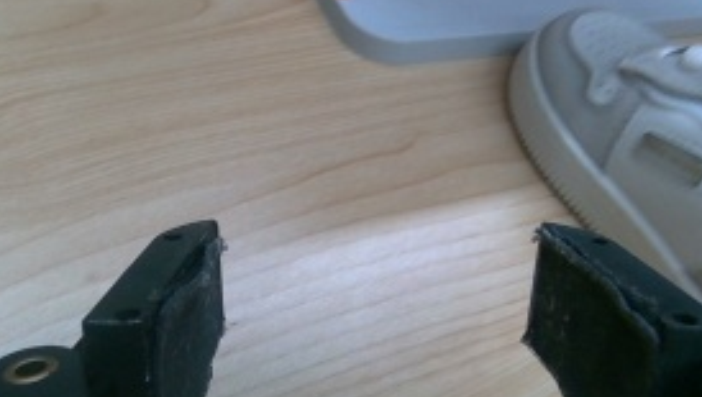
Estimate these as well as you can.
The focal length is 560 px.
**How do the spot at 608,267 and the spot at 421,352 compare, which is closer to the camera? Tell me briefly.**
The spot at 608,267 is nearer.

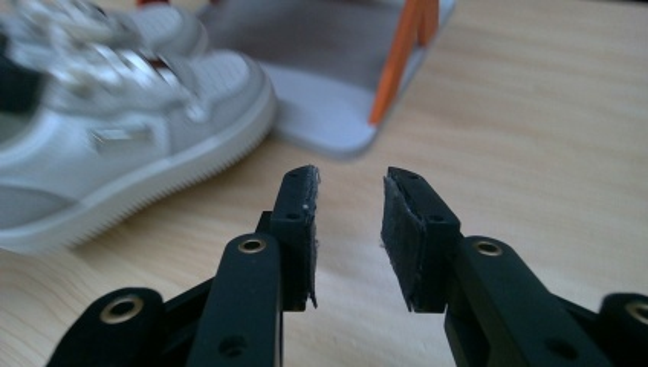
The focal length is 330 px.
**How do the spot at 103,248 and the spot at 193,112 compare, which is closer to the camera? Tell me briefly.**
The spot at 193,112 is nearer.

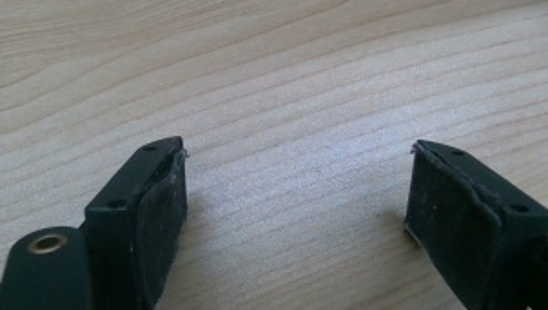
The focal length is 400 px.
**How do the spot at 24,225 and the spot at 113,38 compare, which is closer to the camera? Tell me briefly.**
The spot at 24,225 is nearer.

